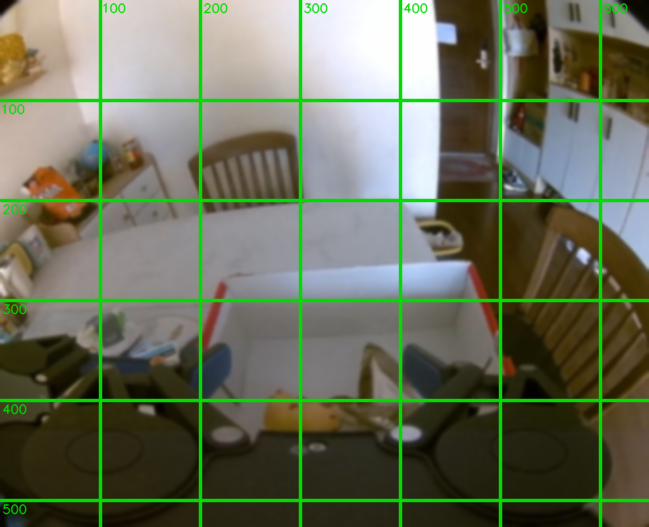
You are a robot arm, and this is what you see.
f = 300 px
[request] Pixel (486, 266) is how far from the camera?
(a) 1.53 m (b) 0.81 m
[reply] (a) 1.53 m
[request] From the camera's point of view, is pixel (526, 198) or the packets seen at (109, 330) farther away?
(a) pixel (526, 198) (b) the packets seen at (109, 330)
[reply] (a) pixel (526, 198)
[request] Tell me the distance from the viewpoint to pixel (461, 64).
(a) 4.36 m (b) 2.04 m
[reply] (b) 2.04 m
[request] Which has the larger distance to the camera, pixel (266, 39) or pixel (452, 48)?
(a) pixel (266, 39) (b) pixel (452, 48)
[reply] (b) pixel (452, 48)
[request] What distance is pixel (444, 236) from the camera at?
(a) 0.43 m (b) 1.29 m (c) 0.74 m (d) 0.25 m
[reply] (b) 1.29 m
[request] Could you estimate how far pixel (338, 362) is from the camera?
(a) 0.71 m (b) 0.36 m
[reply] (b) 0.36 m
